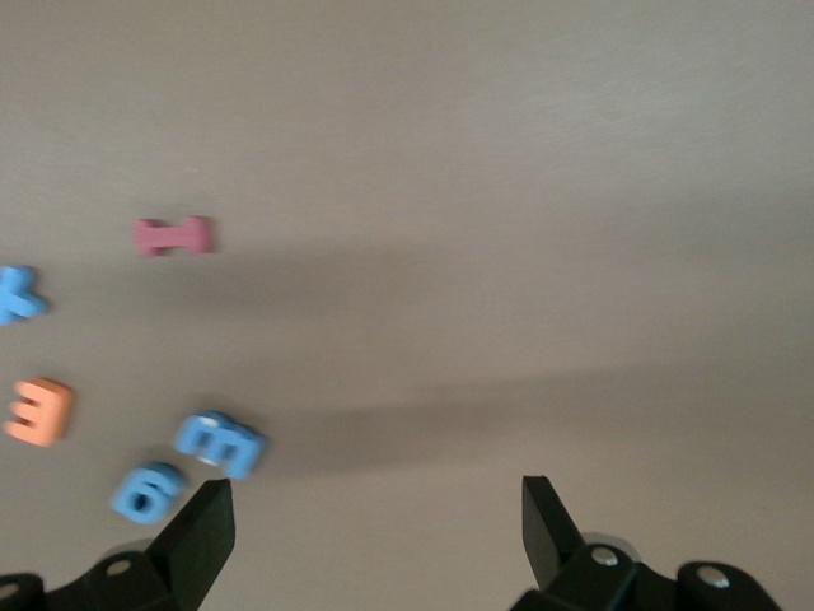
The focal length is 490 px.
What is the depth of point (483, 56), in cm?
21.0
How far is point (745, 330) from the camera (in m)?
0.233
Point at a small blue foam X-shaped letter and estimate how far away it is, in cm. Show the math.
Location: (18, 302)
Edges: (23, 266), (23, 316)
Span in pixels = 316 - 266 = 50 px
True span ≈ 2.3 cm
Distance = focal length · true span / span in pixels = 490 · 2.3 / 50 = 22.5 cm
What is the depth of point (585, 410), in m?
0.243
